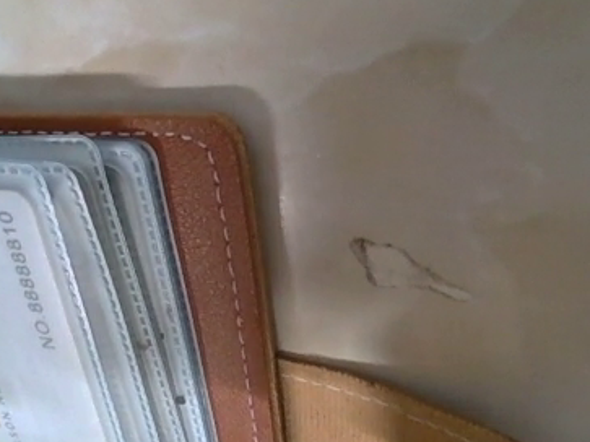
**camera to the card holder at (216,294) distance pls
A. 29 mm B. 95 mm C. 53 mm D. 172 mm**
B. 95 mm

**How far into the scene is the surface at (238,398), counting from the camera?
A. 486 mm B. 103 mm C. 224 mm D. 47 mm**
B. 103 mm

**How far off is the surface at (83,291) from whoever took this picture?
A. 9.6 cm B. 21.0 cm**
A. 9.6 cm

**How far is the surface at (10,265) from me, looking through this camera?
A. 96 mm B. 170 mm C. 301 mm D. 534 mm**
A. 96 mm

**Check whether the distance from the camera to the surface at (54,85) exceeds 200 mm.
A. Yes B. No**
B. No

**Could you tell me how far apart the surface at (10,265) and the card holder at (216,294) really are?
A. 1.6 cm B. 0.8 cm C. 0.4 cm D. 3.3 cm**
D. 3.3 cm

